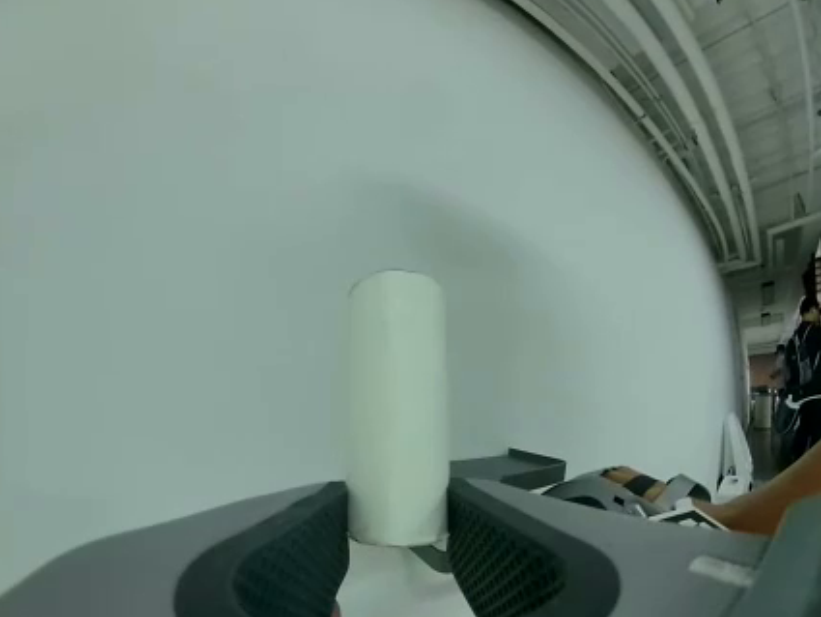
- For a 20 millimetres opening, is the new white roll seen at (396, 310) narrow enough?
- No.
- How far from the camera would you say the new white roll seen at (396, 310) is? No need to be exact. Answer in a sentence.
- Along the camera's viewing axis, the new white roll seen at (396, 310) is 108 millimetres out.
